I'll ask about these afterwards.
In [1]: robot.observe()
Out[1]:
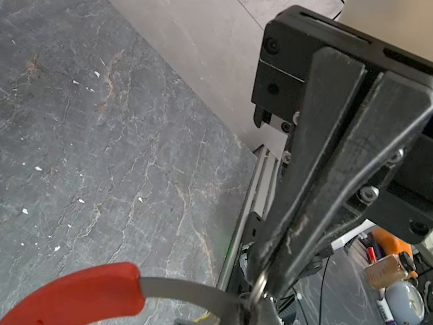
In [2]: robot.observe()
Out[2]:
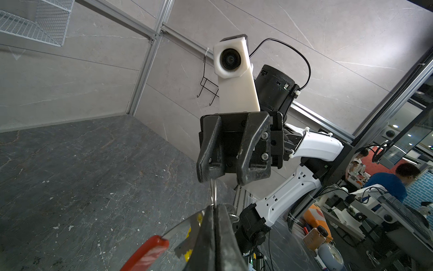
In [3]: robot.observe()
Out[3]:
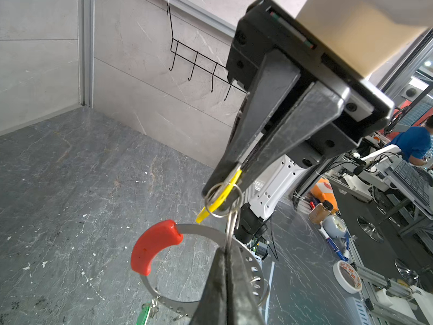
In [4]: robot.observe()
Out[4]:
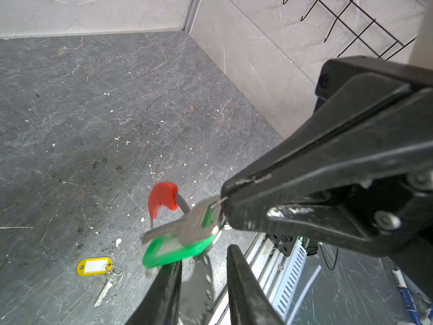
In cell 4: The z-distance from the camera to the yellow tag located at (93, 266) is 29 centimetres.
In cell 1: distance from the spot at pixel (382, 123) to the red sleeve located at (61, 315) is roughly 13 centimetres
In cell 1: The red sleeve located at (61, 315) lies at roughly 13 centimetres from the camera.
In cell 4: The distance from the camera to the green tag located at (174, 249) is 8 centimetres.
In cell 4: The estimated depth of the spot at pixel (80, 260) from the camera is 28 centimetres.
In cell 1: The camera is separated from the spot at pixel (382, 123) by 10 centimetres.
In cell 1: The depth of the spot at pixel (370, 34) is 13 centimetres.
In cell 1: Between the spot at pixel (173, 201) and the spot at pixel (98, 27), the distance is 33 centimetres.
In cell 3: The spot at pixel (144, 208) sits 56 centimetres from the camera.
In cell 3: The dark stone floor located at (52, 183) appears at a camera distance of 51 centimetres.
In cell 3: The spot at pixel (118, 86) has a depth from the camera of 78 centimetres.
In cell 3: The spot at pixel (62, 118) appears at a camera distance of 69 centimetres.
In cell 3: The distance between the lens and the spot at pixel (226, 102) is 70 centimetres.
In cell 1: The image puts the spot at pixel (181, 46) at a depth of 73 centimetres.
